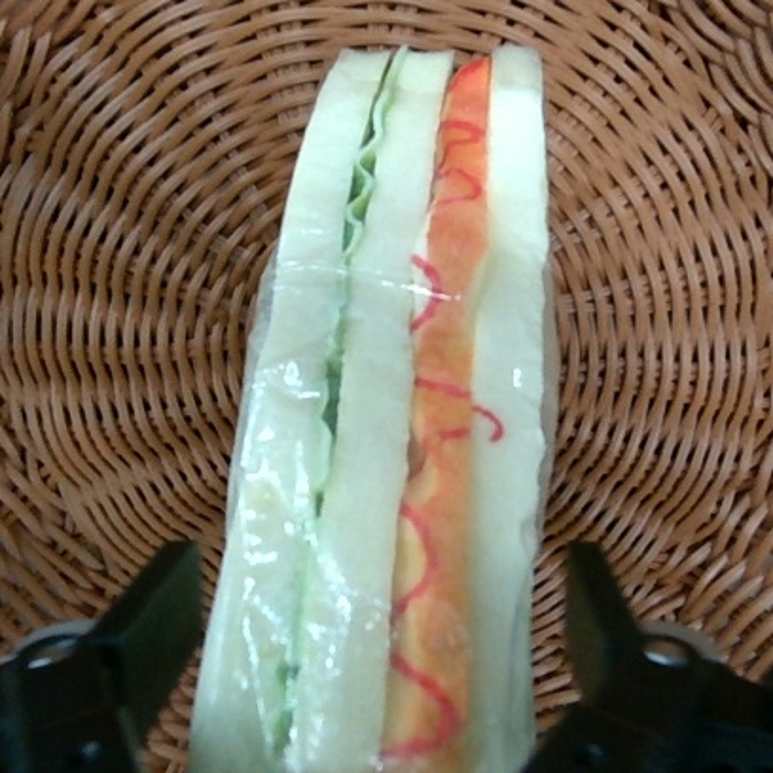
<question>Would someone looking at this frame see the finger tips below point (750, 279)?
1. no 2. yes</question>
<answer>2</answer>
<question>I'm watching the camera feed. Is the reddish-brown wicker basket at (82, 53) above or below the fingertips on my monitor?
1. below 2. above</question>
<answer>2</answer>
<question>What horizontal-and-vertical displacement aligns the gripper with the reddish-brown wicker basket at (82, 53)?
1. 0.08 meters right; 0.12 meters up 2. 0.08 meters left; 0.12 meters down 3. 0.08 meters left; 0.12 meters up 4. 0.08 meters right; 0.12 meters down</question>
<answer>3</answer>
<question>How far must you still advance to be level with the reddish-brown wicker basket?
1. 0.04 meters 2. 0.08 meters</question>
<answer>1</answer>
